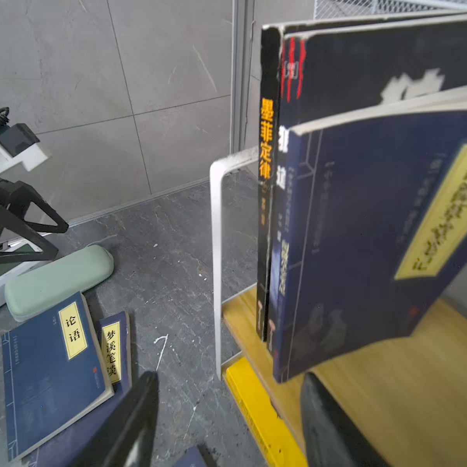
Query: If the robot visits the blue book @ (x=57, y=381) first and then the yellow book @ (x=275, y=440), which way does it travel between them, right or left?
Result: Right
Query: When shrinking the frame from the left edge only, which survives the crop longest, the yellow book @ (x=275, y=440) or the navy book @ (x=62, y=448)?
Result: The yellow book
